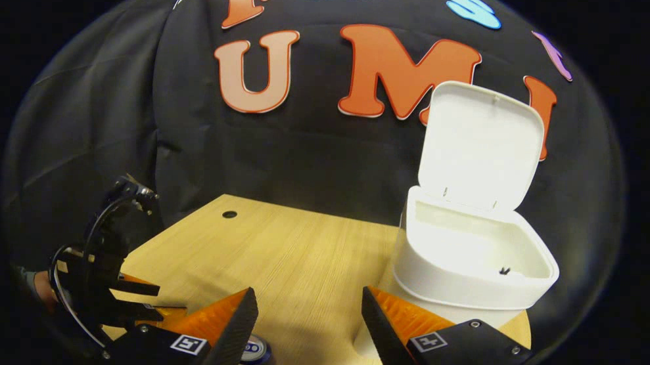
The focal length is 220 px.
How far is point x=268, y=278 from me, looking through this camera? Approx. 337 mm
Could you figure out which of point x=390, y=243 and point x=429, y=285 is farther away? Point x=390, y=243
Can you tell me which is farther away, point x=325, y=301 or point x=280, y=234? Point x=280, y=234
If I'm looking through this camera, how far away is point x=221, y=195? Approx. 725 mm
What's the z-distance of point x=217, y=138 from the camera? Approx. 696 mm
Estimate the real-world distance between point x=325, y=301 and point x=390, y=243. Approx. 260 mm
